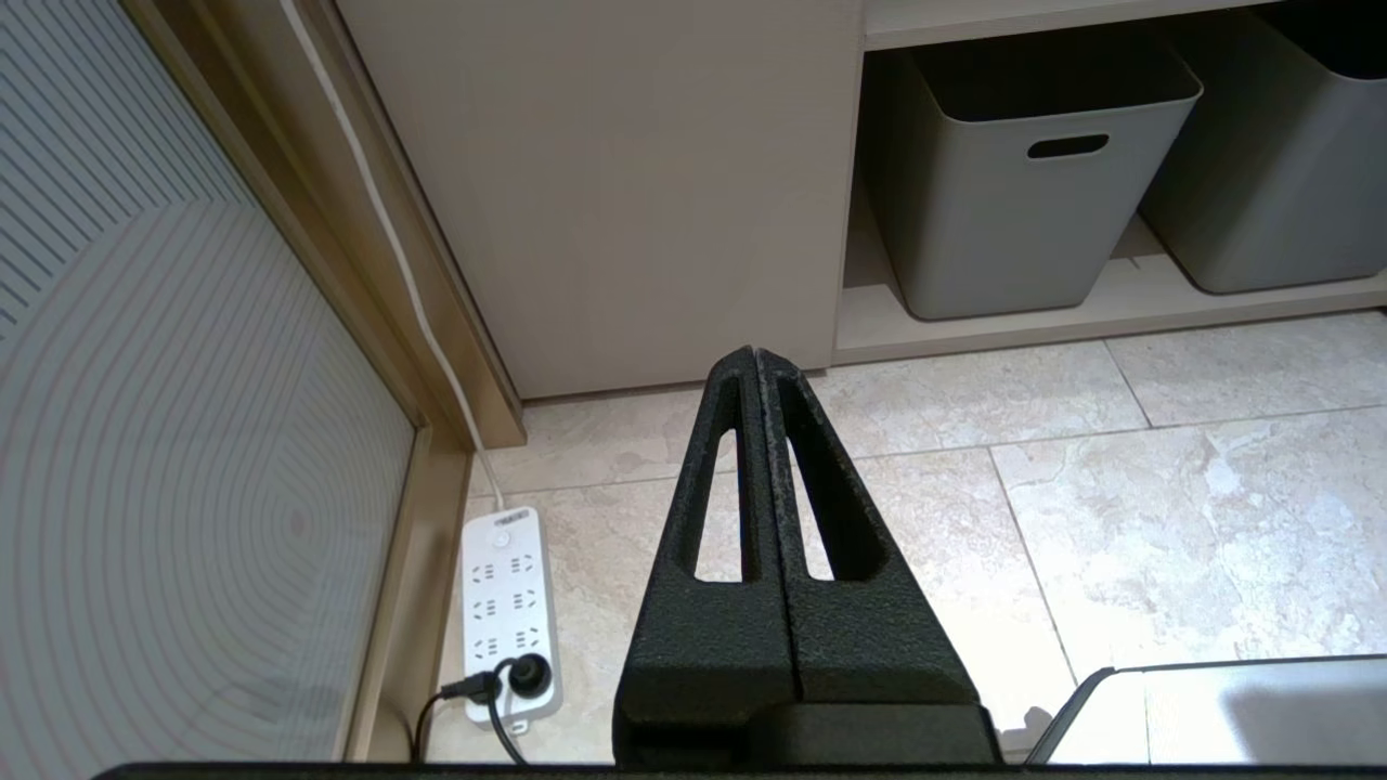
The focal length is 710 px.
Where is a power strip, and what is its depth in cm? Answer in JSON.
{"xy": [507, 599], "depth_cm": 75.6}
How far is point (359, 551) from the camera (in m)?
0.656
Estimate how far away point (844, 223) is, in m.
0.743
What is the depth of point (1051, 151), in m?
0.724
